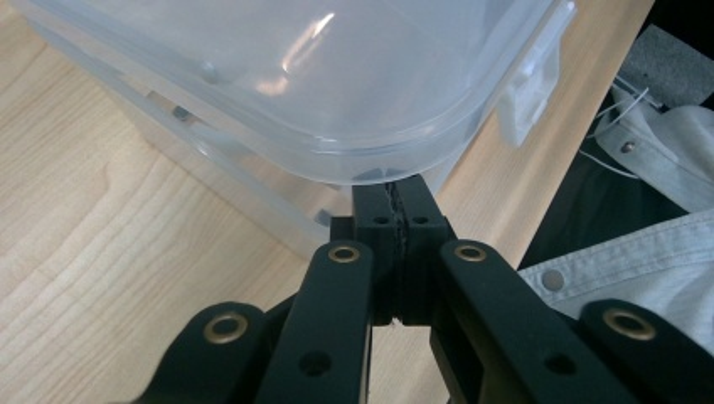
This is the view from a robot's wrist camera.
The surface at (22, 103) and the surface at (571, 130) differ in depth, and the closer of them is the surface at (22, 103).
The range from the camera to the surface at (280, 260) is twenty-three centimetres.
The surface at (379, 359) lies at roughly twenty-two centimetres from the camera.
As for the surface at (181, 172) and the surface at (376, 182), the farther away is the surface at (181, 172).
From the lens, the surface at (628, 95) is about thirty-four centimetres away.
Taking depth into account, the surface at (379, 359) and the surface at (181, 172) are seventeen centimetres apart.
